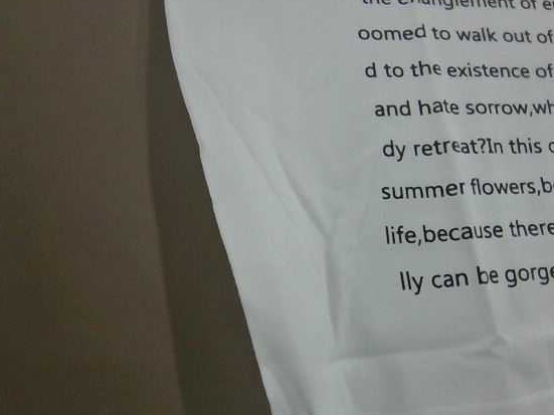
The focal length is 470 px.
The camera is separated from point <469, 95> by 26 centimeters.
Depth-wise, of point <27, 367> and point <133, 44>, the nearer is point <27, 367>.
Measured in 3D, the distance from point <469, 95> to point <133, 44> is 18 centimeters.
